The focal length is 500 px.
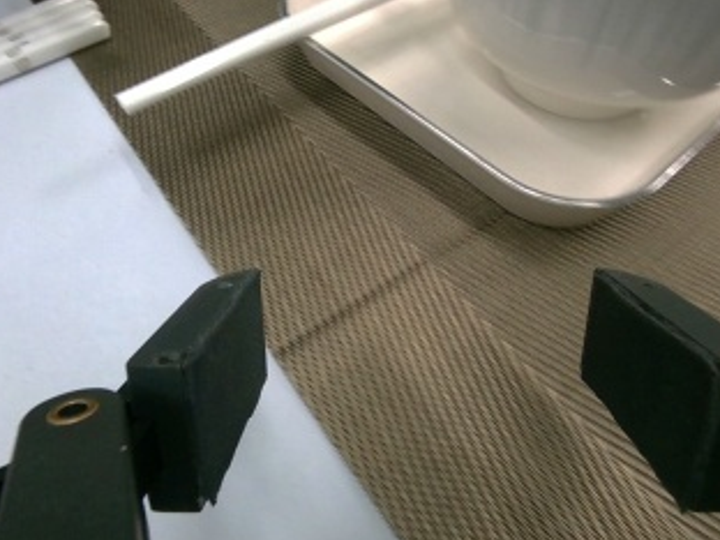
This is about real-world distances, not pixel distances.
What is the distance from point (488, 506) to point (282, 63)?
168 mm

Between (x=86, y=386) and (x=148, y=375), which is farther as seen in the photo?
(x=86, y=386)

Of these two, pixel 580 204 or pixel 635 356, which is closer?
pixel 635 356

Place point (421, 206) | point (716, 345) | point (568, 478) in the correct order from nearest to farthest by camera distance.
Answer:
point (716, 345), point (568, 478), point (421, 206)

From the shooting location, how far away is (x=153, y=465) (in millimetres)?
67

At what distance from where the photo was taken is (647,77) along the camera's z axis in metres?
0.125

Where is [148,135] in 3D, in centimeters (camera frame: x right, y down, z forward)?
(-7.2, -4.6, 17.6)

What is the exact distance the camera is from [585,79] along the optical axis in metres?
0.133

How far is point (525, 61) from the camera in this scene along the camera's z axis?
0.139 meters

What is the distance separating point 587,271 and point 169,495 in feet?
0.394

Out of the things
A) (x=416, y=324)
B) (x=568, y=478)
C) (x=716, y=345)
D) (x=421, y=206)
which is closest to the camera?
(x=716, y=345)

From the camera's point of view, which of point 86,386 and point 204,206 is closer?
point 86,386

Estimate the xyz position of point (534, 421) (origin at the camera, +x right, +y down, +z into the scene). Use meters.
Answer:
(0.042, 0.036, 0.119)

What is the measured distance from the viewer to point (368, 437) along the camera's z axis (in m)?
0.118

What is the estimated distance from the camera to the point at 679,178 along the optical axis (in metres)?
0.159

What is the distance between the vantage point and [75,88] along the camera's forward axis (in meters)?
0.190

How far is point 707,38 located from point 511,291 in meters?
0.076

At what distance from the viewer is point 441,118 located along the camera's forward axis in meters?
0.172

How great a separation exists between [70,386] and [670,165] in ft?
0.567

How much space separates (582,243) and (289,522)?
109 mm

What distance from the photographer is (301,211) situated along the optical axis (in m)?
0.155

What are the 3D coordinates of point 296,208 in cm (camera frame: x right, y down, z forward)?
(-1.9, -1.9, 15.6)

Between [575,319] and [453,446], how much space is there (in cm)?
4.9
